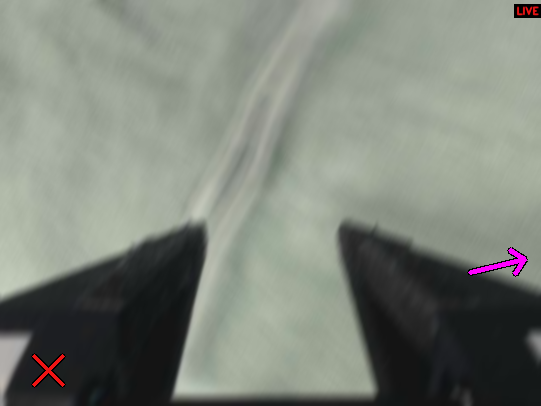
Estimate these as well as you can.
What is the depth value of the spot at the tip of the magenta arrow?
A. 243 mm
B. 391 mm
A
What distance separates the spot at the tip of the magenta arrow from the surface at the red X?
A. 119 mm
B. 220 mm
B
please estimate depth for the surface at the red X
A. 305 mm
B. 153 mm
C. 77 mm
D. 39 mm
C
